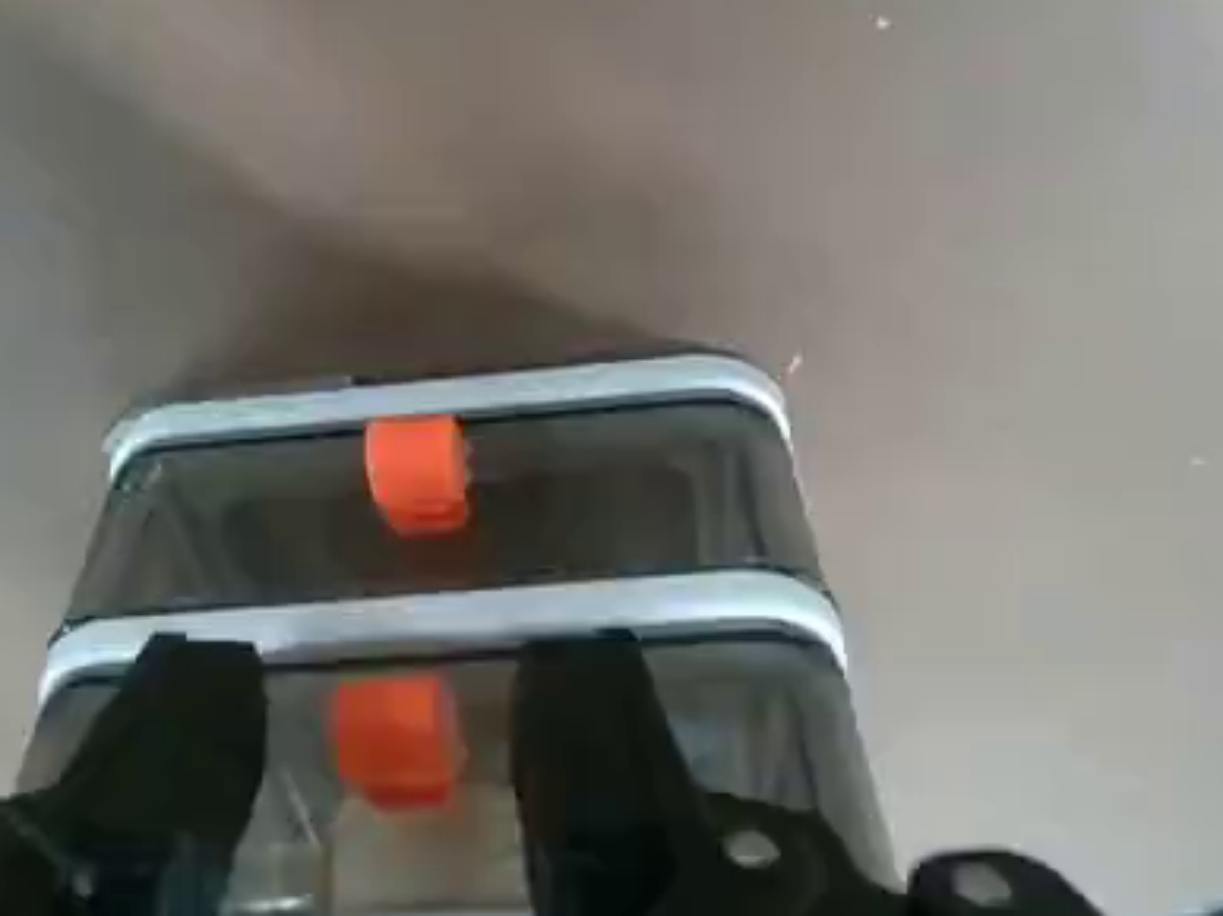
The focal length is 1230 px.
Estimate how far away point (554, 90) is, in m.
0.189
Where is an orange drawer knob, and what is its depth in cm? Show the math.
Position in the image: (393, 737)
Endpoints: (330, 742), (456, 742)
Apparent size = 456 - 330 = 126 px
Actual size ≈ 1.7 cm
Distance = focal length * actual size / apparent size = 1230 * 1.7 / 126 = 16.6 cm
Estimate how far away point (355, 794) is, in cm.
16.7
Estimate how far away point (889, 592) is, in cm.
26.7
